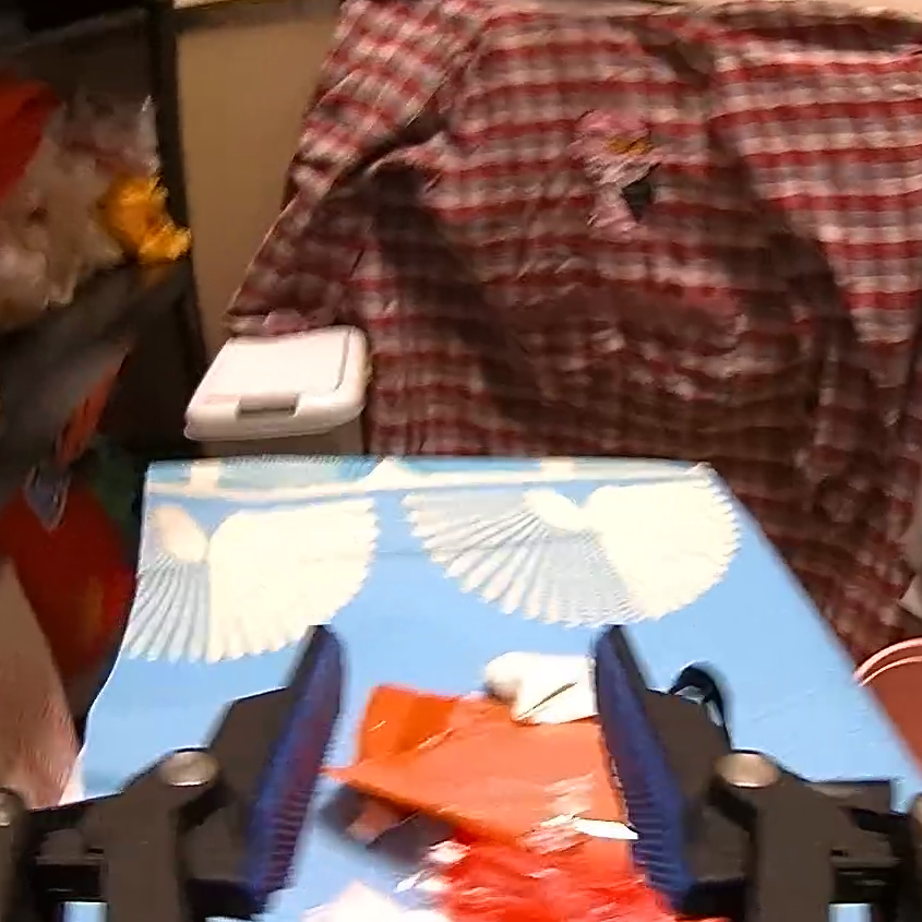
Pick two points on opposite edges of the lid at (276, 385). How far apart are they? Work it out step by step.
True size ≈ 19.2 cm
Edge pixels: (194, 395), (366, 376)
Size in pixels = √((366 - 194)² + (395 - 376)²) = 173 px
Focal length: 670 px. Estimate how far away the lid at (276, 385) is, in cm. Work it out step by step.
Distance = focal length × true size / size in pixels = 670 × 19.2 / 173 = 74.4 cm
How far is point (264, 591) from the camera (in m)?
0.45
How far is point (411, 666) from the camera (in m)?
0.40
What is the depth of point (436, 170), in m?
0.73
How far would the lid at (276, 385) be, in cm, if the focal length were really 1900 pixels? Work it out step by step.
Distance = focal length × true size / size in pixels = 1900 × 19.2 / 173 = 210.9 cm
